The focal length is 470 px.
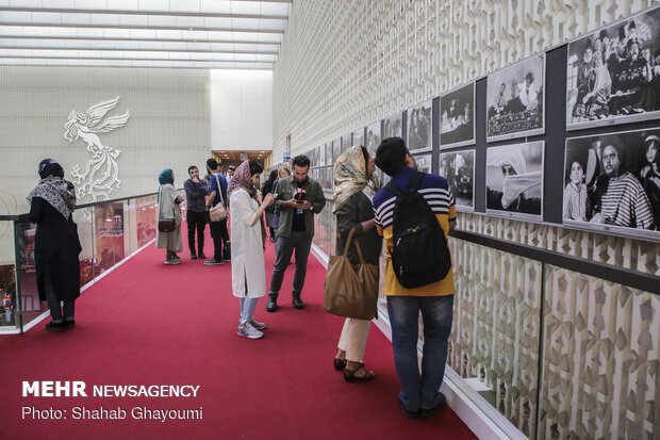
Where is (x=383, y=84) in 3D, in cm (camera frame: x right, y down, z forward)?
(62, -156, 538)

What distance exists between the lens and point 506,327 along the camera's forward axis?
2467mm

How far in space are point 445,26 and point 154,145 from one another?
25440 mm

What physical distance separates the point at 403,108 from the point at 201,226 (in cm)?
499

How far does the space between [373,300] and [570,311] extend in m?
1.37

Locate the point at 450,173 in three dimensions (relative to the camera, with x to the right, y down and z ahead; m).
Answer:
(0.88, -0.34, 3.41)

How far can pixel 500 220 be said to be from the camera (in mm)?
2861

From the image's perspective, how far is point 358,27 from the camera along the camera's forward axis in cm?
665

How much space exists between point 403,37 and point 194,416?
3.81m

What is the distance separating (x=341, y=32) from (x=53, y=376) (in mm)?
6662

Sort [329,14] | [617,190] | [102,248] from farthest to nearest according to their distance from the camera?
[329,14] → [102,248] → [617,190]

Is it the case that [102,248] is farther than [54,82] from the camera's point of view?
No

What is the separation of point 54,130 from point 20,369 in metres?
26.8

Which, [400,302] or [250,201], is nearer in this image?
[400,302]

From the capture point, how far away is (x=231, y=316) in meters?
4.90

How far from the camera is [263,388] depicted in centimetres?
317

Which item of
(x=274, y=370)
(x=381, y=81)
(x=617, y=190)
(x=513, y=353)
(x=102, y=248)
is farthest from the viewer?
(x=102, y=248)

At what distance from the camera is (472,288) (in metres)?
2.94

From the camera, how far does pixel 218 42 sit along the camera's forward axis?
1981cm

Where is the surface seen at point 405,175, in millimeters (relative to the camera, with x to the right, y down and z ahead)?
(405, -241, 2516)

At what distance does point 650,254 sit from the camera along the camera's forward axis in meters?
1.81

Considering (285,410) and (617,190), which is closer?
(617,190)

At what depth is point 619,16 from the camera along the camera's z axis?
194cm
